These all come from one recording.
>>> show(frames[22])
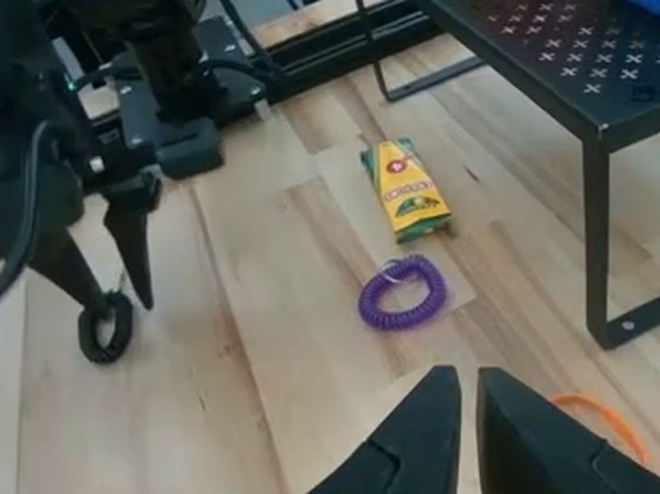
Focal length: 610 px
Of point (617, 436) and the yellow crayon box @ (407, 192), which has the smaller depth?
point (617, 436)
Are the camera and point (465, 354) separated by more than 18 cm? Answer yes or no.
yes
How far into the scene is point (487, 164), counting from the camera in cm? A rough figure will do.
42 cm
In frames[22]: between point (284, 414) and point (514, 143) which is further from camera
point (514, 143)
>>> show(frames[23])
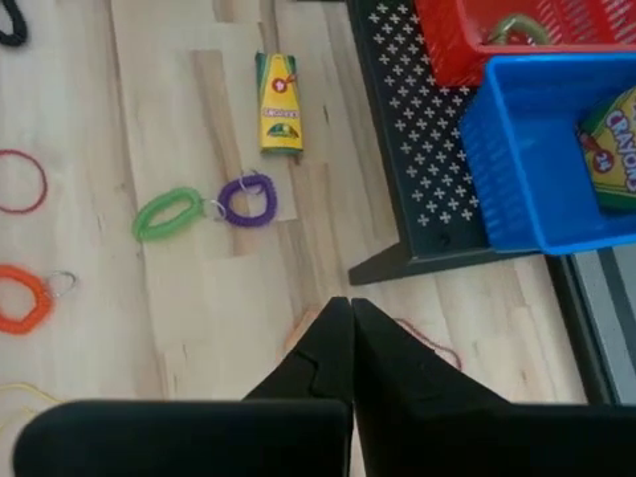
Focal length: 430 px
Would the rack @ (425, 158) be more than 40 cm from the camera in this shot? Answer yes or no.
no
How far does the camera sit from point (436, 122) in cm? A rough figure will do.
29 cm
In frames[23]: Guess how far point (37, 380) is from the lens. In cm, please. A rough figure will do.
31 cm
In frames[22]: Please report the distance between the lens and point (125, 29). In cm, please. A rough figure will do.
51 cm
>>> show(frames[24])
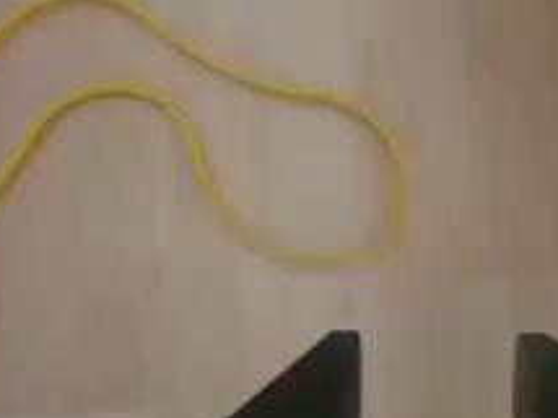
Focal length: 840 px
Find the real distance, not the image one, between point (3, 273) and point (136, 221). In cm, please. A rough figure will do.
3 cm
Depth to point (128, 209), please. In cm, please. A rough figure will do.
18 cm
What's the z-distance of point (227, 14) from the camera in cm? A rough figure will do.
18 cm
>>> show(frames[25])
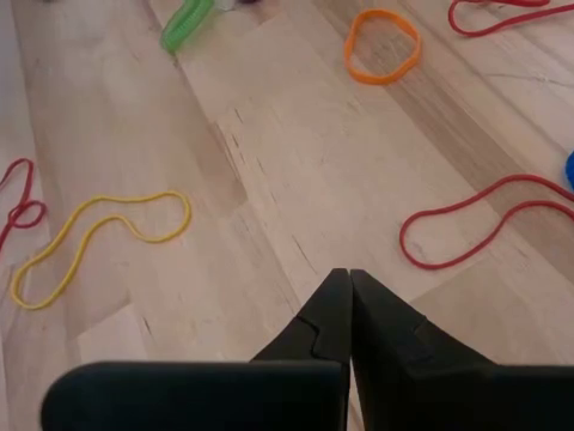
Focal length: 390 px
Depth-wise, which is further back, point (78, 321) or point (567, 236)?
point (78, 321)
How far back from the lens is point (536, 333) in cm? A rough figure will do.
17 cm
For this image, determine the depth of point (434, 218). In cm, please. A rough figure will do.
20 cm
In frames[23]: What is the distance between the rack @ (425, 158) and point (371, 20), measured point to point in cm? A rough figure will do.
10 cm
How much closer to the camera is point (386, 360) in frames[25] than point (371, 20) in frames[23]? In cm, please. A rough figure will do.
23 cm
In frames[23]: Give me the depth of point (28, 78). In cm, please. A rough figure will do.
36 cm
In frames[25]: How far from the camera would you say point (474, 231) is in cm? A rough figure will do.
19 cm
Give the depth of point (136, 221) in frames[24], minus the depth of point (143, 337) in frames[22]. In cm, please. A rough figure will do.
-22 cm
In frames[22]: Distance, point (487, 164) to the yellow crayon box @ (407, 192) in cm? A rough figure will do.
7 cm
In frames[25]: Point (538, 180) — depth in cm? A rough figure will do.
19 cm
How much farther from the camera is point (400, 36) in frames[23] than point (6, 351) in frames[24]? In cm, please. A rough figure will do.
12 cm
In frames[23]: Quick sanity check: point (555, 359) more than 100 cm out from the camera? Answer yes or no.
no
